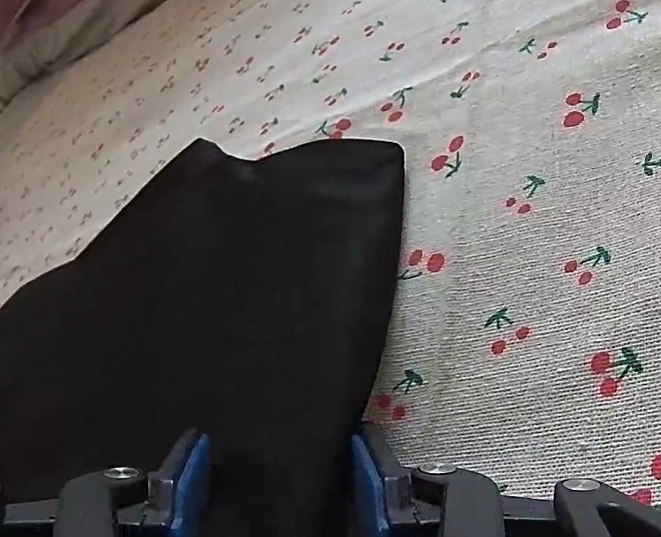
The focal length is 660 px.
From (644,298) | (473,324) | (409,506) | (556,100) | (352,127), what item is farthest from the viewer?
(352,127)

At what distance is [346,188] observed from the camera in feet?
0.604

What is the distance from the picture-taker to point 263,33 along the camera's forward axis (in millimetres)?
358

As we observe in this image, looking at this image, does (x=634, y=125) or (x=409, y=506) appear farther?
(x=634, y=125)

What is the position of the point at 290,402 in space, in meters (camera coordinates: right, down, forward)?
(-0.008, 0.029, 0.141)

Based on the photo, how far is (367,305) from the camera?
151 mm

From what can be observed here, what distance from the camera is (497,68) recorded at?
197 mm

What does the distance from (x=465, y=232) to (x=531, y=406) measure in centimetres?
5.4

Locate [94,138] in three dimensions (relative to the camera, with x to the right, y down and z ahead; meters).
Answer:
(-0.167, -0.094, 0.447)

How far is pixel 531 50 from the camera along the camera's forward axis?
19.0 cm

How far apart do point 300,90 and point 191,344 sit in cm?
14.2

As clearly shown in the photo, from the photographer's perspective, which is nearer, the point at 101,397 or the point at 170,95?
the point at 101,397

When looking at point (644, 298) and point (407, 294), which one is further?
point (407, 294)

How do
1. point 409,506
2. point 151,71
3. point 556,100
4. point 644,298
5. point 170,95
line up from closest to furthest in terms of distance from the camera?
point 409,506 → point 644,298 → point 556,100 → point 170,95 → point 151,71

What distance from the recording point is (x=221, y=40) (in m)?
0.402

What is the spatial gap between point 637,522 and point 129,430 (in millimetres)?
131

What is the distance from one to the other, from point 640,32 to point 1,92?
0.939m

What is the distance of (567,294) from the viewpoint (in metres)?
0.132

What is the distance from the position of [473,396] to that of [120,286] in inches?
5.14

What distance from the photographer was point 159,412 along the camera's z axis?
0.164 m

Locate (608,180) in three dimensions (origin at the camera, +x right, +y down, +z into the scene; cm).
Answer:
(6.4, -2.0, 14.3)

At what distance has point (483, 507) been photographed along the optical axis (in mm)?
85

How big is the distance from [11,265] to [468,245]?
341 mm
